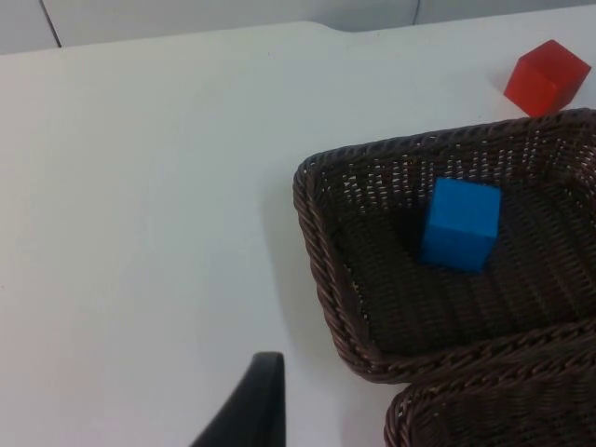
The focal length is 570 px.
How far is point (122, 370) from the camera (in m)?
0.430
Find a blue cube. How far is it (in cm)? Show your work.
Location: (461, 225)
Edge pixels: (454, 268), (470, 183)
Span in the image = sqrt((470 - 454)**2 + (268 - 183)**2) = 86 px
Actual span ~ 6.9 cm
Depth = focal length * actual span / span in the image = 570 * 6.9 / 86 = 45.7 cm
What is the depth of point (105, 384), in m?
0.424
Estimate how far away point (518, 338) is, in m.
0.381
